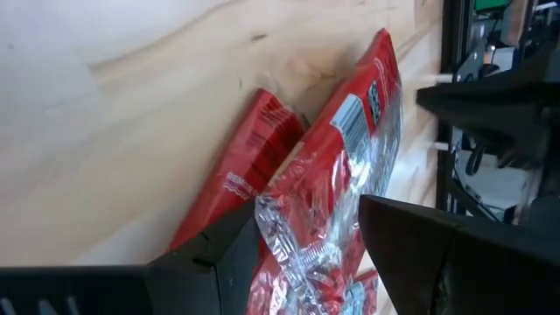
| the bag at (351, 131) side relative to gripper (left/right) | right |
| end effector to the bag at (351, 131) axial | 5.9cm |
